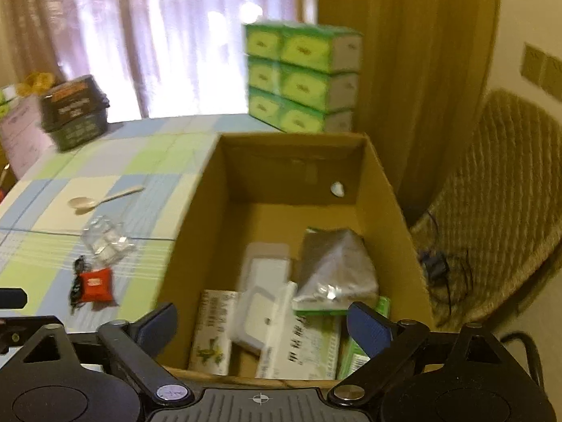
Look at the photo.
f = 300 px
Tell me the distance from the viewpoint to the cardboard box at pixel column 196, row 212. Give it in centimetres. 33.1 cm from the camera.
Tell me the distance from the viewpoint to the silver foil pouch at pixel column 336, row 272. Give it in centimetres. 30.2 cm from the camera.
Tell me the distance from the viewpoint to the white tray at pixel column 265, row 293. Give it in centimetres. 32.0 cm from the camera.
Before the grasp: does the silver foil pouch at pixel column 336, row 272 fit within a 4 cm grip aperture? no
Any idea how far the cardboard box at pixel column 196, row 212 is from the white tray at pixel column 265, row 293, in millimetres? Roughly 116 mm.
